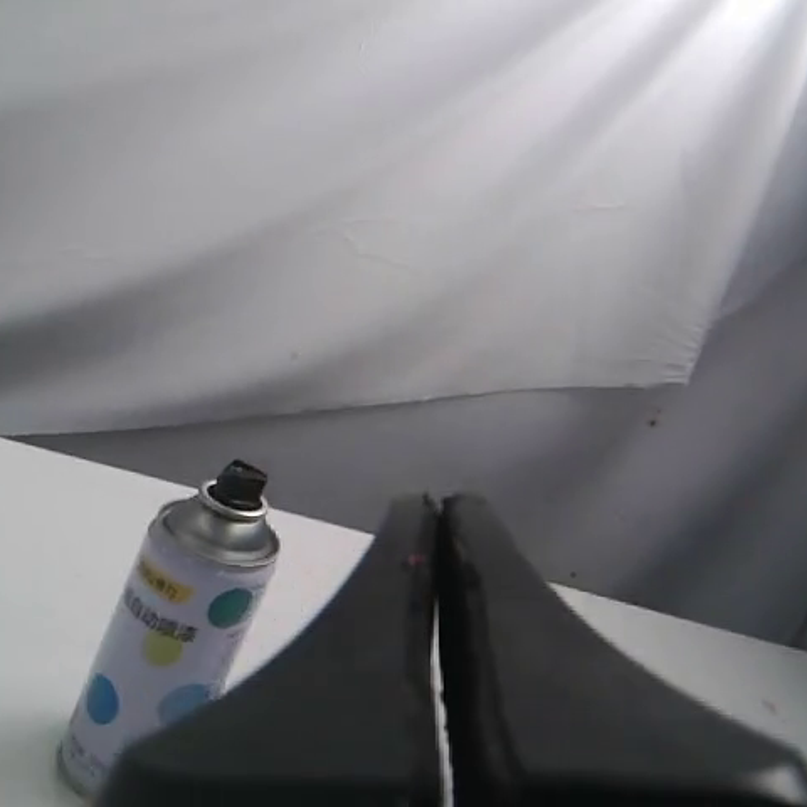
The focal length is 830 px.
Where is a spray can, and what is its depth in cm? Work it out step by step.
Position in the image: (209, 550)
Opposite edges: (116, 608), (232, 658)
Apparent size = sqrt((232 - 116)^2 + (658 - 608)^2) = 126 px
Physical size: about 5.5 cm
Depth = focal length * physical size / apparent size = 830 * 5.5 / 126 = 36.2 cm
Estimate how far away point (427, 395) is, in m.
1.006
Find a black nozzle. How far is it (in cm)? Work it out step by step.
Position in the image: (239, 486)
Opposite edges: (219, 476), (261, 497)
Apparent size = sqrt((261 - 219)^2 + (497 - 476)^2) = 47 px
Physical size: about 2.1 cm
Depth = focal length * physical size / apparent size = 830 * 2.1 / 47 = 37.1 cm
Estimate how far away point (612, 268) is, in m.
1.008
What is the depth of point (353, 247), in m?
0.919
